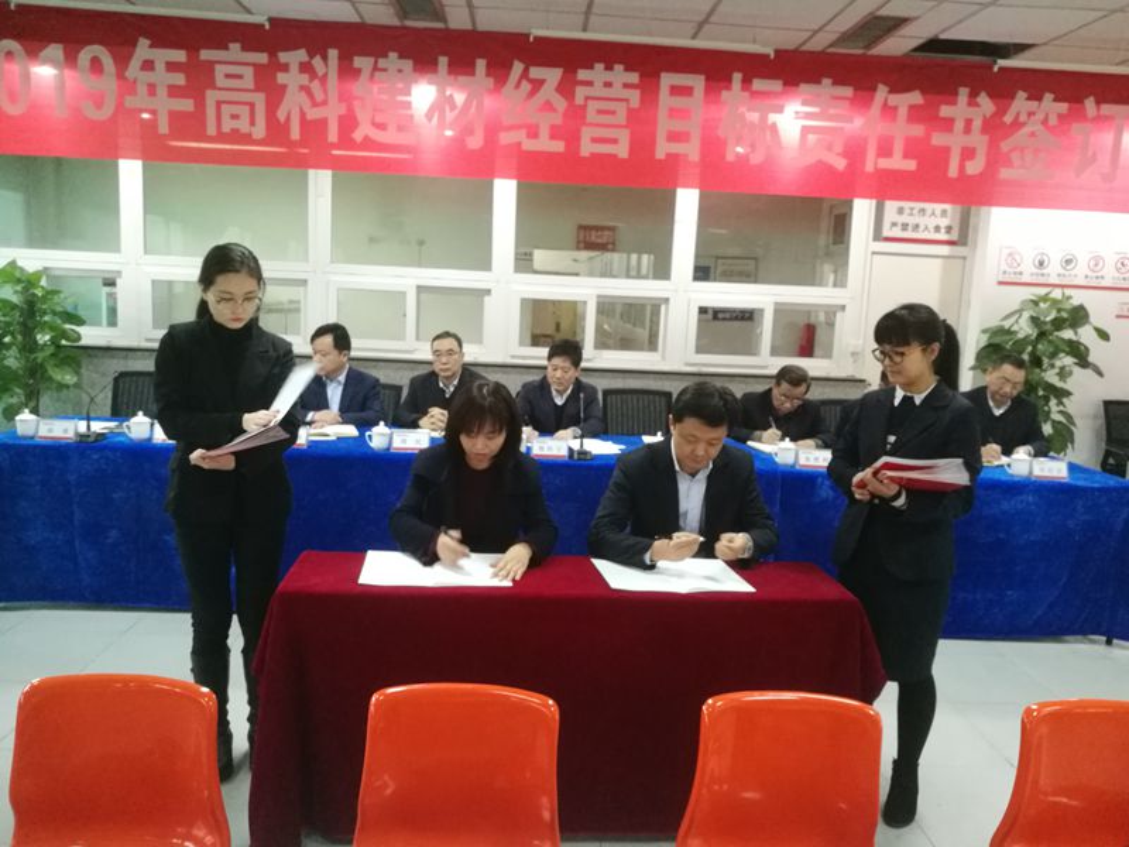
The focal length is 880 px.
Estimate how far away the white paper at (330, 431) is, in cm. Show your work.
Edges: (308, 433), (359, 431)
Physical size across the view ≈ 26.2 cm
Apparent size = √((359 − 308)² + (433 − 431)²) = 51 px
Depth = focal length × physical size ÷ apparent size = 880 × 26.2 ÷ 51 = 452.1 cm
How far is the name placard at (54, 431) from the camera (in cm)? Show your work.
Edges: (37, 429), (77, 431)
Physical size across the view ≈ 19.6 cm
Apparent size = √((77 − 37)² + (431 − 429)²) = 40 px
Depth = focal length × physical size ÷ apparent size = 880 × 19.6 ÷ 40 = 431.2 cm
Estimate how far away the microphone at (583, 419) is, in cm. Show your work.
Edges: (585, 381), (578, 460)
Physical size across the view ≈ 37.1 cm
Apparent size = √((585 − 578)² + (460 − 381)²) = 79 px
Depth = focal length × physical size ÷ apparent size = 880 × 37.1 ÷ 79 = 413.3 cm
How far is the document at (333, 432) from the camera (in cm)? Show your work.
Edges: (308, 433), (359, 431)
Physical size across the view ≈ 26.2 cm
Apparent size = √((359 − 308)² + (433 − 431)²) = 51 px
Depth = focal length × physical size ÷ apparent size = 880 × 26.2 ÷ 51 = 452.1 cm
